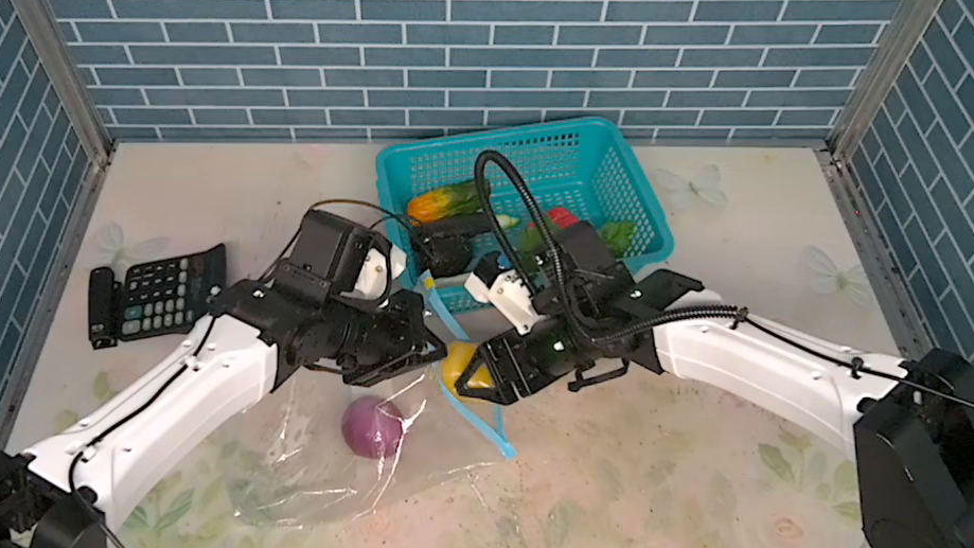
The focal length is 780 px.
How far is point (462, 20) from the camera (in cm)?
109.0
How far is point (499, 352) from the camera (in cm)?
76.9
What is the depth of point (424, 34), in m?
1.11
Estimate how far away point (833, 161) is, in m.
1.26
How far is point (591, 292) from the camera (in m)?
0.70
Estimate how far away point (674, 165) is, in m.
1.22
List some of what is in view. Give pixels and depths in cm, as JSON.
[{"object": "black desk calculator", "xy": [145, 283], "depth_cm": 104.8}]
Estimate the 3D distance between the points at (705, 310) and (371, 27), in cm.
66.3
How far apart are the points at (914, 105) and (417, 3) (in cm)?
71.8
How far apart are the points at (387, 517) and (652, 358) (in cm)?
38.9
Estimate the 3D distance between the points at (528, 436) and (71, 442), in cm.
57.8
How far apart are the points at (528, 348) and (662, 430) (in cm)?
27.4
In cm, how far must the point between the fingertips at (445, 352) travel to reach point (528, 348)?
9.5
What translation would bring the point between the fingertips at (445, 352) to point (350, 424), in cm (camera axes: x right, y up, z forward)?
-10.6, -8.9, 5.0
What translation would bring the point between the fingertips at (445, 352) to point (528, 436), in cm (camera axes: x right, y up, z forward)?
9.9, -11.9, 10.7
